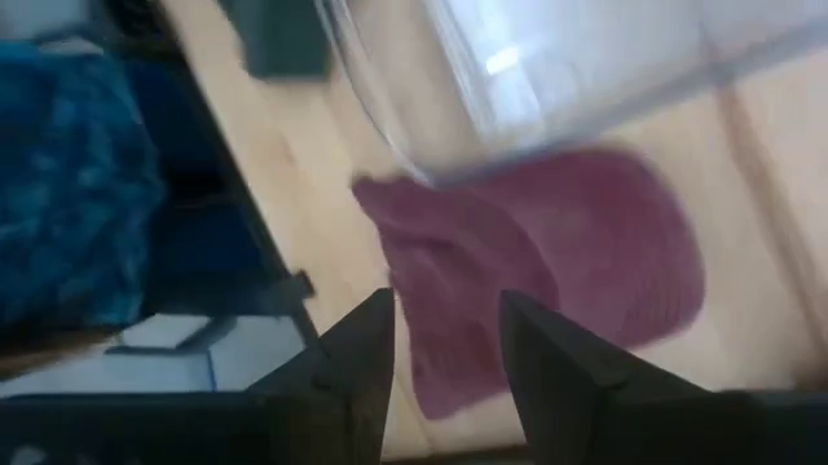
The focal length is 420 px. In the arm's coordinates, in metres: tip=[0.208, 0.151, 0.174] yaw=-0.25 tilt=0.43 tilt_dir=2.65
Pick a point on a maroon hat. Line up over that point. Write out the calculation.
Maroon hat: at (564, 231)
Going straight down, the gripper lands at: (537, 201)
Gap right in the image ≈ 0.018 m
Gap up in the image ≈ -0.015 m
Image right, in the arm's axes = (cos(yaw), sin(yaw)) = (cos(-0.25), sin(-0.25)) = (0.969, -0.247)
Image up, in the arm's axes = (-sin(yaw), cos(yaw)) = (0.247, 0.969)
Move = gap right × image right + gap up × image up = 0.018 × (0.969, -0.247) + (-0.015) × (0.247, 0.969) = (0.014, -0.019) m
Goal = tip + move = (0.208, 0.151) + (0.014, -0.019) = (0.222, 0.132) m
Length of the move = √(0.014² + (-0.019)²) = 0.024 m
Lined up already (within 0.02 m)? 0.024 ≥ 0.02, so no
